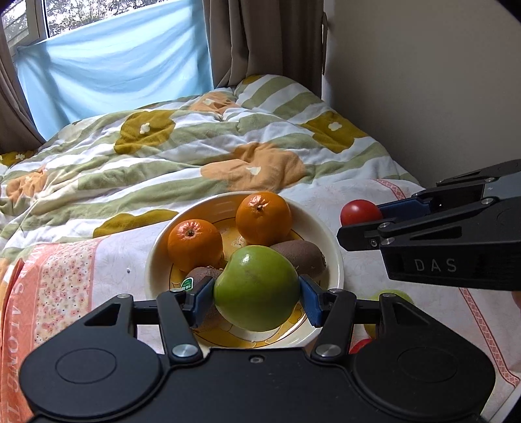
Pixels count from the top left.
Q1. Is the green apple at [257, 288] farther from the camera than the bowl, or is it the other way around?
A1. The bowl

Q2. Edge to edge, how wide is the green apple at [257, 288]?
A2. 4.4 cm

